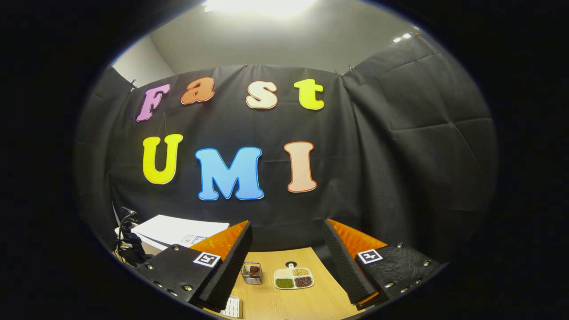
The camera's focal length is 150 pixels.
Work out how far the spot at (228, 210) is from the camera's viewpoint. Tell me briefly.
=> Roughly 625 mm.
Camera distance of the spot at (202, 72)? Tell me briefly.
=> Close to 635 mm.
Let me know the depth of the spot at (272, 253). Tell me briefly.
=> That's 605 mm.
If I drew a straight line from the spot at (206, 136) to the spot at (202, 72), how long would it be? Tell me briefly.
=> Around 557 mm, point to point.
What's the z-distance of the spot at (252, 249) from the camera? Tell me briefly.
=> Roughly 616 mm from the viewpoint.
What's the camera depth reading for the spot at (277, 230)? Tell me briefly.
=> The depth is 664 mm.
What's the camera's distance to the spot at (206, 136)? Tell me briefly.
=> It's about 630 mm away.
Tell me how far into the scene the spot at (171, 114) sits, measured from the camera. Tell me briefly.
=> The camera is 572 mm from the spot at (171, 114).
